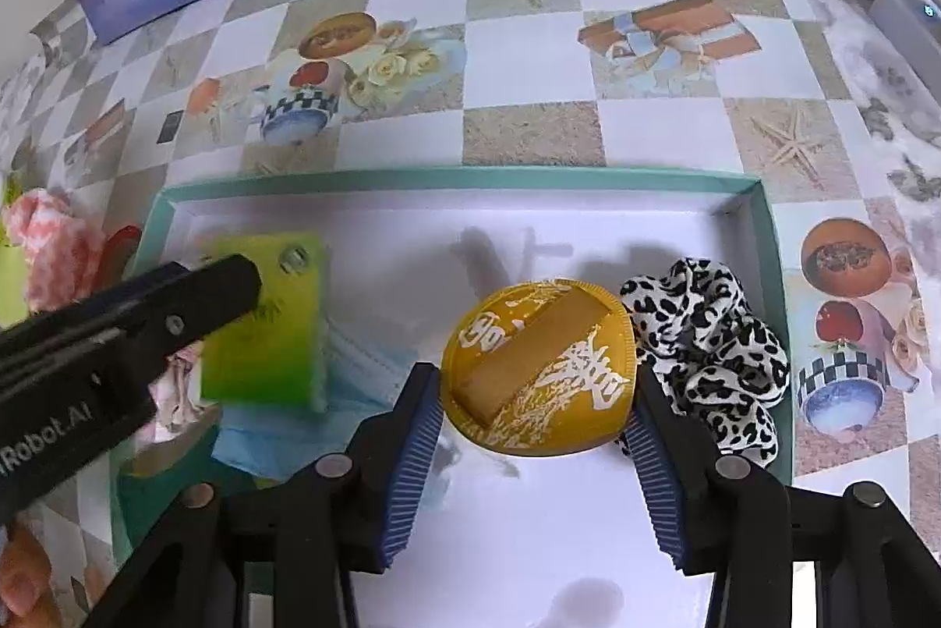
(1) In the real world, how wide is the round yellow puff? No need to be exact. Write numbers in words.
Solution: five centimetres
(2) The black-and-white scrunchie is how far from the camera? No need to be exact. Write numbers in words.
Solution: fifteen centimetres
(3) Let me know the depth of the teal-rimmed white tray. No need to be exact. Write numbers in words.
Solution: nineteen centimetres
